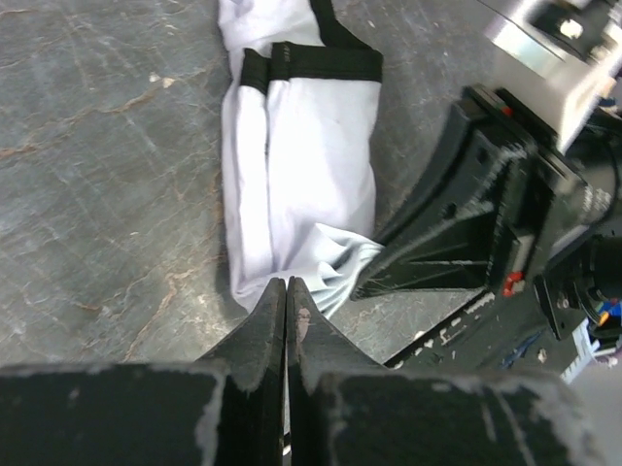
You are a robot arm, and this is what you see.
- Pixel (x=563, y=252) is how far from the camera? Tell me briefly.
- Pixel (x=563, y=252) sits 16.6 in from the camera.
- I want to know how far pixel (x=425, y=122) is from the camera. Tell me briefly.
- The z-distance from the camera to pixel (x=425, y=122) is 12.9 in.
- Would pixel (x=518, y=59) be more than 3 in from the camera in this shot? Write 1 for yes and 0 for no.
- 1
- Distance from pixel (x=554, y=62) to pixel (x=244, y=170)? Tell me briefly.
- The Euclidean distance from pixel (x=244, y=170) to pixel (x=554, y=62) measures 5.8 in.
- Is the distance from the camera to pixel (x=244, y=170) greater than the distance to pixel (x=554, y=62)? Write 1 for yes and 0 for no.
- 1
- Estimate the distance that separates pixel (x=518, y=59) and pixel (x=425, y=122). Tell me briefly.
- The Euclidean distance from pixel (x=518, y=59) to pixel (x=425, y=122) measures 6.1 in.
